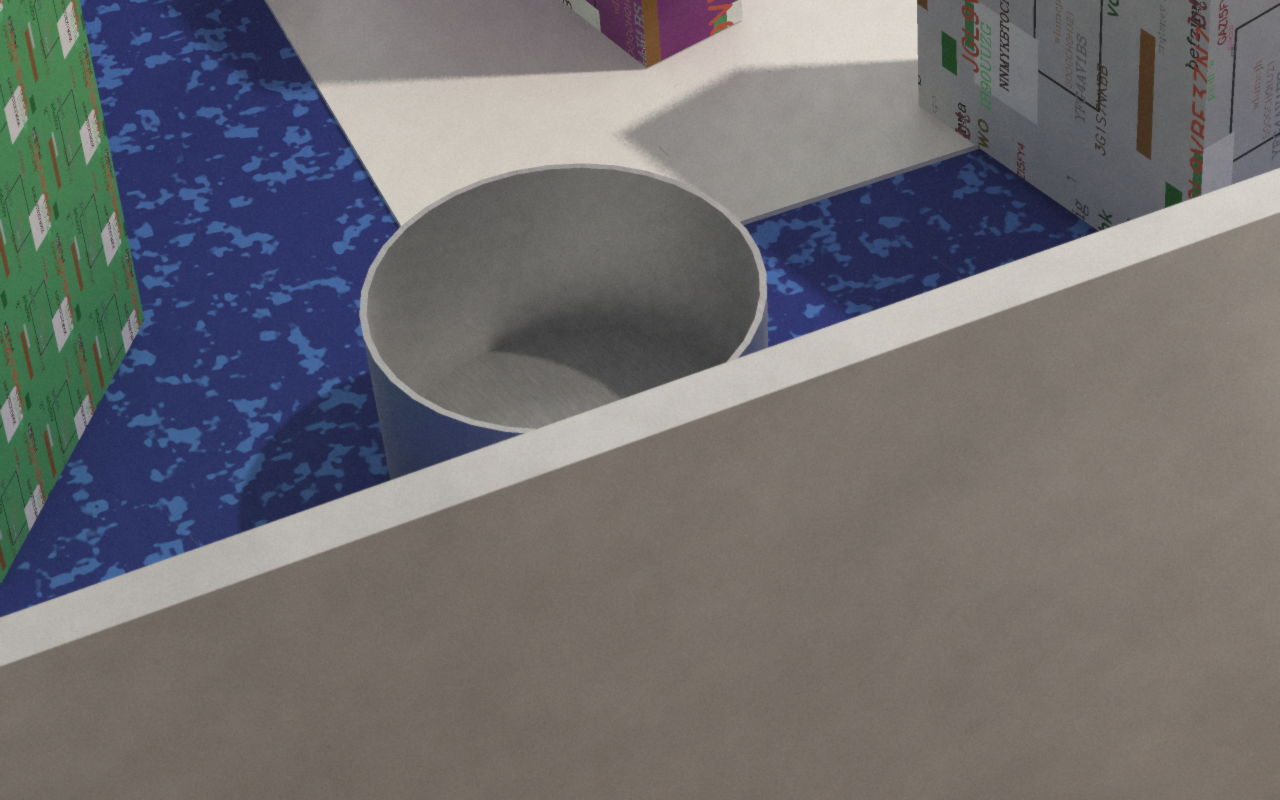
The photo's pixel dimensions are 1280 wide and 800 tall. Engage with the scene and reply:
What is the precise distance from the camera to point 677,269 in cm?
165.7

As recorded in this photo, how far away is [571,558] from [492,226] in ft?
1.427

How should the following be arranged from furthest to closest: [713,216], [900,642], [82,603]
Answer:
[713,216] → [900,642] → [82,603]

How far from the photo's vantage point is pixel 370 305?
1591 mm

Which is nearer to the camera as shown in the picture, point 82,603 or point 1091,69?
point 82,603

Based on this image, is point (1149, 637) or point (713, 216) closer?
point (1149, 637)

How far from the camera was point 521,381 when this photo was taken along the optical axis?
5.496ft

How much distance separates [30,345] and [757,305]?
0.307m

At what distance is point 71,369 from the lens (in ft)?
5.415

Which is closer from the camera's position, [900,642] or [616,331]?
[900,642]

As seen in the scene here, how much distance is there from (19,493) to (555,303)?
252mm

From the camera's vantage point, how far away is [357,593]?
1205 mm

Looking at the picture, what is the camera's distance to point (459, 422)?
60.09 inches

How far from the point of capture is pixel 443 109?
71.73 inches

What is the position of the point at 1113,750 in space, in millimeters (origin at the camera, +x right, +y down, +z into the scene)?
(178, 132, 1426)

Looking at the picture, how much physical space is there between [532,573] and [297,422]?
1.494ft

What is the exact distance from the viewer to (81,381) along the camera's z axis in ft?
5.457

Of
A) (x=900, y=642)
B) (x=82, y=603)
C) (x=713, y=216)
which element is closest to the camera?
(x=82, y=603)

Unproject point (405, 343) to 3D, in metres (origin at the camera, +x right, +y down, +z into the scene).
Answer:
(-0.101, -0.024, 1.643)

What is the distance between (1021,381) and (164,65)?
0.711 meters

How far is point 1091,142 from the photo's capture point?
169.6cm

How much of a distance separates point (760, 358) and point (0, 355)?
45.2 cm

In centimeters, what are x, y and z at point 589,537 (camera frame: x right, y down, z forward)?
(-1.6, 4.5, 123.4)
